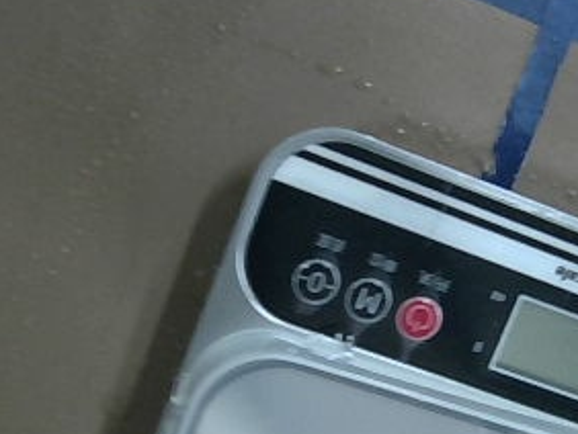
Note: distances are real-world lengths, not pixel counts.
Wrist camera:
Operator: Length of the straight line joining point (535, 80) and point (333, 80)? A rough figure will do.
Robot: roughly 6 centimetres
Operator: Length of the straight line joining point (550, 342) and point (429, 297)? A rough figure will do.
Robot: roughly 4 centimetres
Operator: Length of the straight line joining point (50, 373) and point (37, 222)? A rough figure will do.
Robot: roughly 4 centimetres
Operator: Compute the depth of point (333, 80) in camera coordinates. A rough figure will do.
Robot: roughly 26 centimetres
Operator: What's the distance from my viewpoint to point (50, 373)? A rough figure will do.
Robot: roughly 26 centimetres
Operator: How far away from the viewer does point (550, 342) sit? A rough figure will do.
Robot: roughly 25 centimetres
Operator: Quick one: depth of point (535, 80)? A rough figure will do.
Robot: roughly 26 centimetres
Operator: Tell me the distance between the camera and point (392, 256). A rough figure will do.
Robot: roughly 24 centimetres
